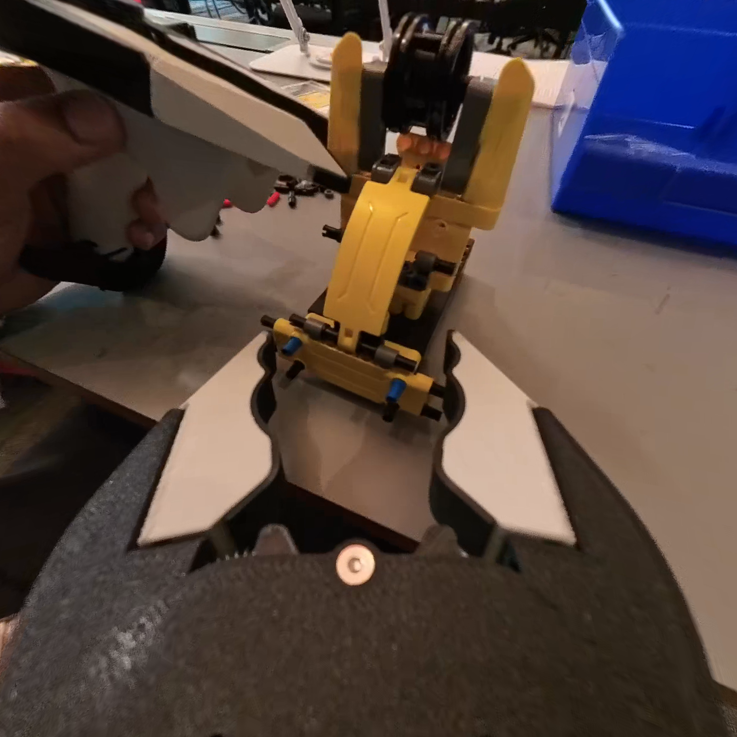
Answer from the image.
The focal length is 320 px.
[request] Using depth, how far is the surface at x=455, y=509 from the yellow curved panel @ x=374, y=263?
[reply] approximately 8.1 centimeters
[request] Using depth, how far is the surface at x=401, y=288 from the surface at x=409, y=23?
[reply] approximately 8.4 centimeters
[request] Using depth, how far is the model @ x=399, y=238 from the surface at x=332, y=342?
[reply] approximately 4.9 centimeters
[request] Using depth, how far is the surface at x=153, y=348 from the surface at x=326, y=454?
[reply] approximately 11.1 centimeters
[request] How far away from the viewer does the model @ x=399, y=238 sit?
[reply] approximately 10.9 centimeters
[request] I need to know which of the surface at x=153, y=348 and the yellow curved panel @ x=374, y=263 is farther from the camera.
[reply] the surface at x=153, y=348
